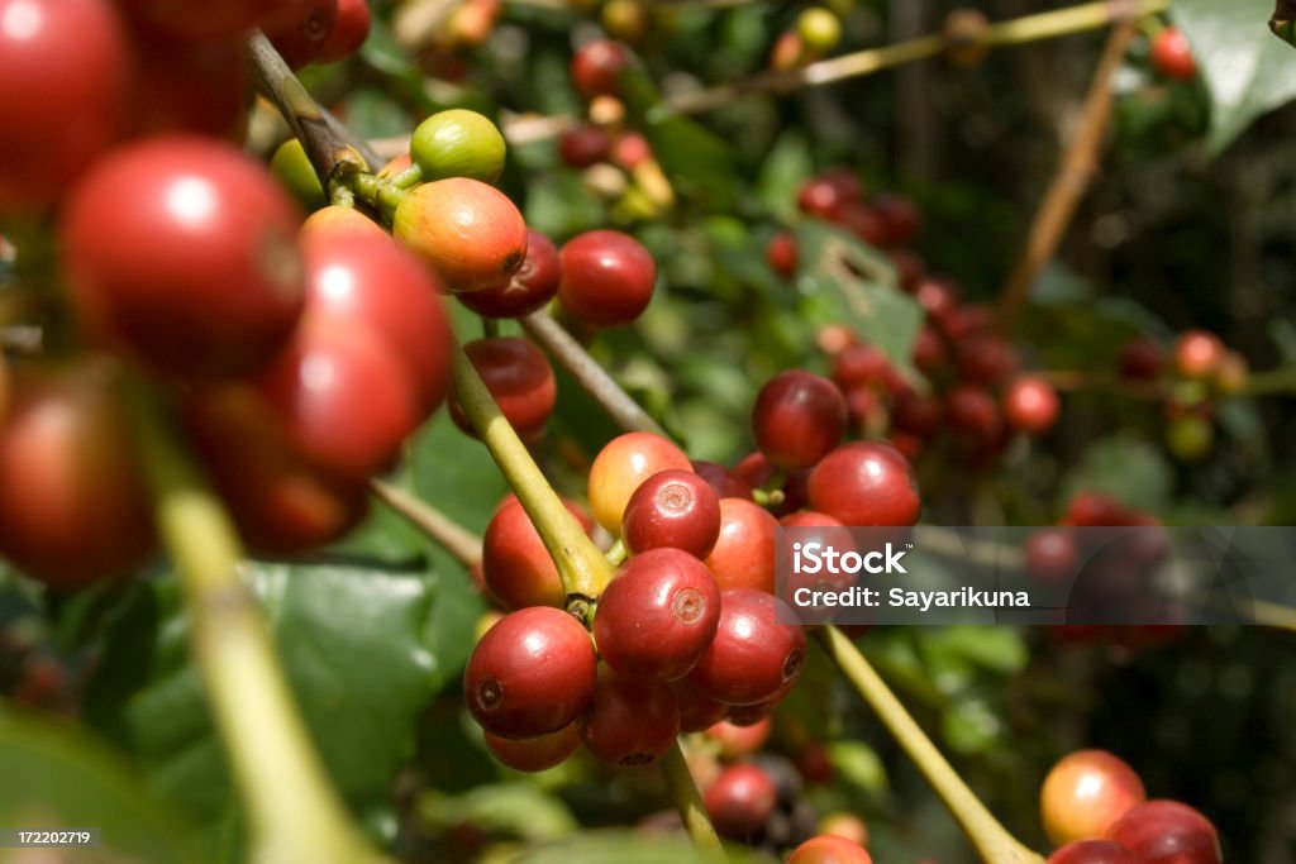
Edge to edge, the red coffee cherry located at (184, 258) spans 1.4 centimeters.
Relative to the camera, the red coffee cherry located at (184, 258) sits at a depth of 10.5 centimeters.
